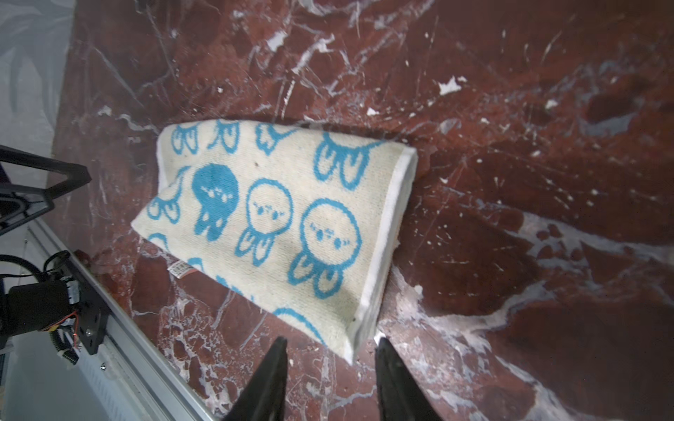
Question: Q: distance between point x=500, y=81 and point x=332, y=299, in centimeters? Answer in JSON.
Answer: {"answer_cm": 15.6}

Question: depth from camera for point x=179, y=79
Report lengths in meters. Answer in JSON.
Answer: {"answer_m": 0.284}

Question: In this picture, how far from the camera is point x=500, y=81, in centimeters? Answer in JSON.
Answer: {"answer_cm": 13.6}

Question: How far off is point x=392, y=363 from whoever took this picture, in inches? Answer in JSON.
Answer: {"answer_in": 3.0}

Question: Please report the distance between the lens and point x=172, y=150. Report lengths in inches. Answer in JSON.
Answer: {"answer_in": 9.6}

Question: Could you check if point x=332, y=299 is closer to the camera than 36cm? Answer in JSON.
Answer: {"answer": true}

